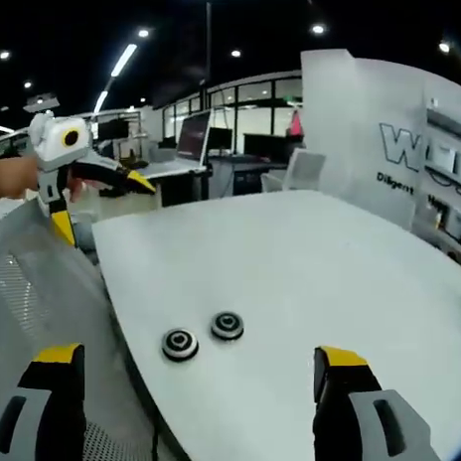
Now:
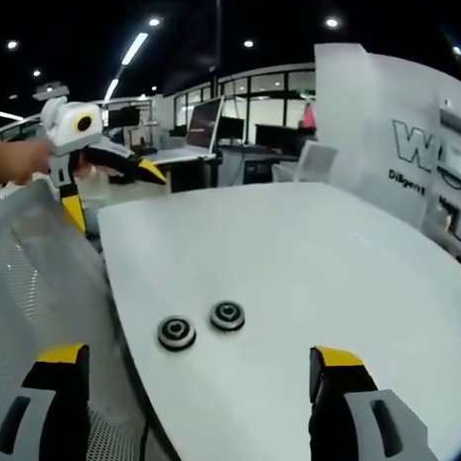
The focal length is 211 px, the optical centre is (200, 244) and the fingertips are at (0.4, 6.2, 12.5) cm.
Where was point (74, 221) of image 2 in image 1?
[63, 235]
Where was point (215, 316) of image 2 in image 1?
[215, 326]
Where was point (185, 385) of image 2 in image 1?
[191, 394]
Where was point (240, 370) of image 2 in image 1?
[243, 377]
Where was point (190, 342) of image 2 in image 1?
[193, 353]
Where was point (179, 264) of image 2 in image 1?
[176, 277]
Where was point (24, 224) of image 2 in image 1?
[20, 242]
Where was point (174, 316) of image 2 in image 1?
[176, 328]
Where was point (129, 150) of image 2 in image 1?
[117, 163]
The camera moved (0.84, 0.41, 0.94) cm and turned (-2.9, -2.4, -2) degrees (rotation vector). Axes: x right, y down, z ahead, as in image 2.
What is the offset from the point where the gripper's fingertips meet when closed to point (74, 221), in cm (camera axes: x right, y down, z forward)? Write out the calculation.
Same point in image 1: (63, 235)
Lens distortion: too large to triangulate
Depth by eye ≈ 23.6 cm
Right of the camera ≈ -16.3 cm
Down from the camera ≈ -3.0 cm
Offset = (right, down, depth) − fingertips = (-16.3, -3.0, 23.6) − (0.4, 6.2, 12.5) = (-16.7, -9.2, 11.1) cm
Would the fingertips close on that exact spot? no
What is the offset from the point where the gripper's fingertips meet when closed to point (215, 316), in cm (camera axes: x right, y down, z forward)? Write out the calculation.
Same point in image 1: (215, 326)
Lens distortion: small
With the camera's turn undone = (215, 326) rotated by (2.9, 2.4, 2) degrees = (221, 315)
Disparity in x = 221 − 215 = 6 px, too small to triangulate
Depth by eye ≈ 24.2 cm
Right of the camera ≈ 1.8 cm
Down from the camera ≈ 8.6 cm
Offset = (right, down, depth) − fingertips = (1.8, 8.6, 24.2) − (0.4, 6.2, 12.5) = (1.4, 2.4, 11.7) cm
Would the fingertips close on that exact spot? no
